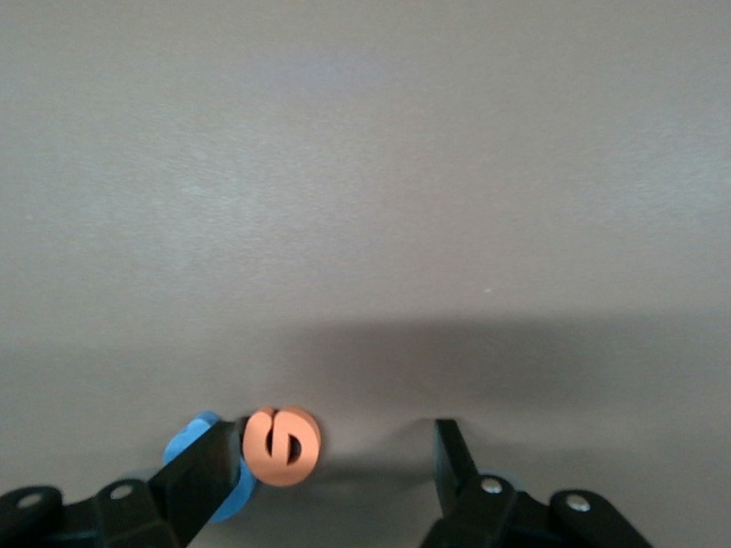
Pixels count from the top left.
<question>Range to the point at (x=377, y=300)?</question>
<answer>Approximately 15 centimeters.</answer>
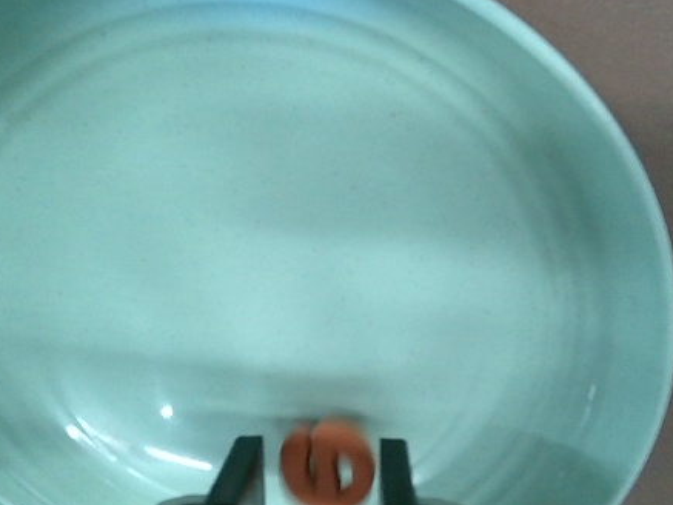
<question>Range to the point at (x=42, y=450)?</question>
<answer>Approximately 17 centimeters.</answer>
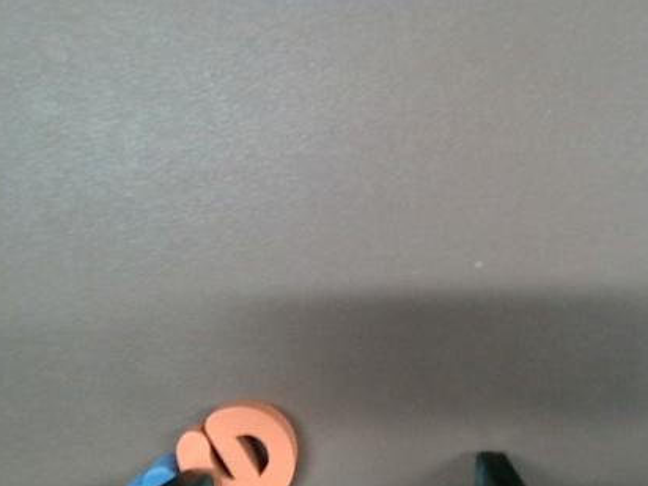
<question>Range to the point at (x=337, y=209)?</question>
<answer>Approximately 15 centimeters.</answer>
